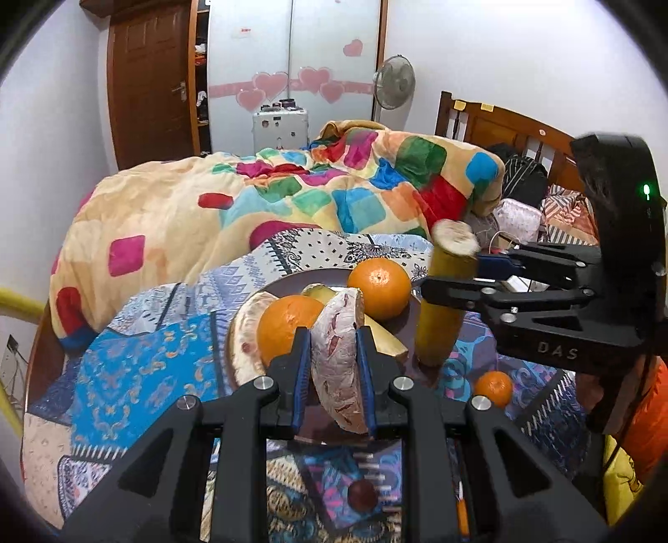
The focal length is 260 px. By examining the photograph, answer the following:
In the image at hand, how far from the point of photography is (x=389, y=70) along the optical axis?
128.6 centimetres

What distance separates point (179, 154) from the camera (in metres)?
1.933

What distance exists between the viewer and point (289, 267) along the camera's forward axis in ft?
1.212

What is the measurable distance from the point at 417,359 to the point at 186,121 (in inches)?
101.06

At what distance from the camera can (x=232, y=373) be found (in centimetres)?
18.1

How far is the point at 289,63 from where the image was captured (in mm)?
1433

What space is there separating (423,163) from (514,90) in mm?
979

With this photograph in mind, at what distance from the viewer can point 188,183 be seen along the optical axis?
23.49 inches

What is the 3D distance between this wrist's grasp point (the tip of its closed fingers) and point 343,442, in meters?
0.080

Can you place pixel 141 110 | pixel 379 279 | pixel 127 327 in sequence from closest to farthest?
pixel 379 279, pixel 127 327, pixel 141 110

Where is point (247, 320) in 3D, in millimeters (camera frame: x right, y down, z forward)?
(-76, 45, 212)

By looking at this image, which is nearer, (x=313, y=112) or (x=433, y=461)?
(x=433, y=461)

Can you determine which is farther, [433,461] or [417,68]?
[417,68]

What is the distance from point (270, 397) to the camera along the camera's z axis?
0.071 meters

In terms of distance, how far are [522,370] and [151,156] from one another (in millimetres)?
2782

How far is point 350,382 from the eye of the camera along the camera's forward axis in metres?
0.109

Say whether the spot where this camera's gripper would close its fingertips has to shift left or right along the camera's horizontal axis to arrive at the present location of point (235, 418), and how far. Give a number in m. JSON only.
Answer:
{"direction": "left", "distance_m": 0.027}

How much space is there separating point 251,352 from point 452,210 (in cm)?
56.0

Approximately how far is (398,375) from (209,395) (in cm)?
17.9

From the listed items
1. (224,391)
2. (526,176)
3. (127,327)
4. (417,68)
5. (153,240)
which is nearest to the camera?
(224,391)

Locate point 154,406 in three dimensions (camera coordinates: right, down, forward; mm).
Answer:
(-162, 123, 163)

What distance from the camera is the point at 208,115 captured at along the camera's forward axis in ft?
4.763

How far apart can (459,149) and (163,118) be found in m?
2.437

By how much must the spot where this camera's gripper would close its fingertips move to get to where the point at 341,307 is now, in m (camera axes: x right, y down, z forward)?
(0.003, -0.017, -0.013)

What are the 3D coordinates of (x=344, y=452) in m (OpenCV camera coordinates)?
(0.007, 0.135, 0.154)

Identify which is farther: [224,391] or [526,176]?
[526,176]

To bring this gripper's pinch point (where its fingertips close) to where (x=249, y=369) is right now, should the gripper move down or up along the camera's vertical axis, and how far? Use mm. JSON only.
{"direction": "down", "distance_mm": 42}
